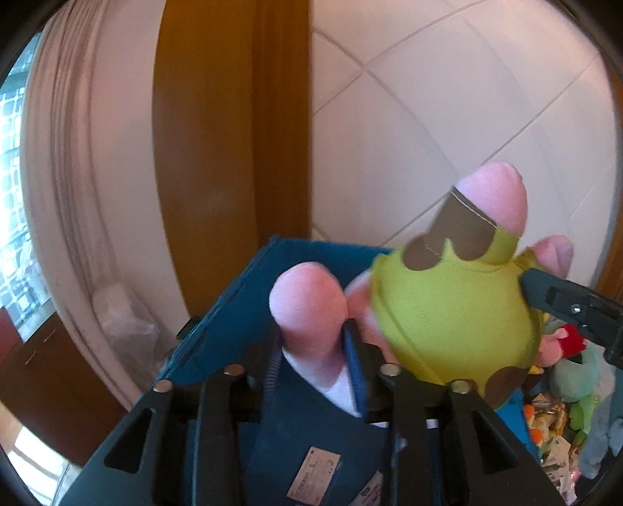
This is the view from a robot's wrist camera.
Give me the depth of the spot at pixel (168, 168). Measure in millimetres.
About 509 mm.
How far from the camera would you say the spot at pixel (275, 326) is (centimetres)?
About 11.1 cm.
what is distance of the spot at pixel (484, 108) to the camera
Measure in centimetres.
About 44.1 cm.
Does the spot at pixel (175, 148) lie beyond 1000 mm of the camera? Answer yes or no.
No.
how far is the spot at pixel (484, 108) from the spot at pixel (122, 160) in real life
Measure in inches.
About 50.8 in.
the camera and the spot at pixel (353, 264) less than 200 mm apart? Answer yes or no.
No.
